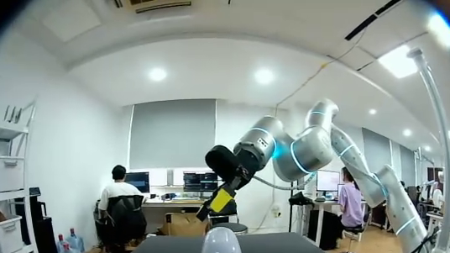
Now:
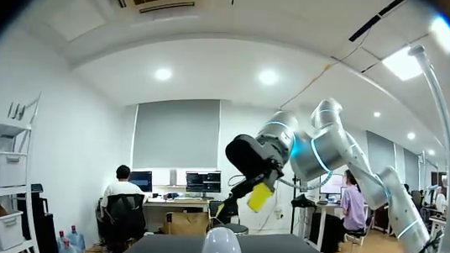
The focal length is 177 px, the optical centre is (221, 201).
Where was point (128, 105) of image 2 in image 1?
[124, 106]
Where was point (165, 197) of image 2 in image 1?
[163, 198]
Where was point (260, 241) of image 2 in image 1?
[260, 240]
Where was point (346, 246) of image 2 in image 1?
[344, 243]
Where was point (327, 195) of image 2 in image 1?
[324, 192]
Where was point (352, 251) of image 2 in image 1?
[350, 247]
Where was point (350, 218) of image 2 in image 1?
[348, 214]
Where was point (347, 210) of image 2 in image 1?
[345, 207]
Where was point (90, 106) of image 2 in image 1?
[86, 108]
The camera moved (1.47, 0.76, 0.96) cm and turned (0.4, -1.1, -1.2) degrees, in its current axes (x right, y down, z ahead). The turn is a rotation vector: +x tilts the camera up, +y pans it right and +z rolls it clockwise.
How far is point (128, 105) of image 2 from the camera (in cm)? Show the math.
Match in image 1: (124, 106)
Lens distortion: too large to triangulate
Estimated depth ≈ 270.9 cm
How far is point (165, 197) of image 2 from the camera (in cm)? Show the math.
Match in image 1: (163, 198)
Lens distortion: small
Corrected for the turn = (163, 198) rotated by (-0.4, 1.1, 1.2) degrees = (167, 198)
Disparity in x = 167 − 165 = 2 px, too small to triangulate
Estimated depth ≈ 257.7 cm
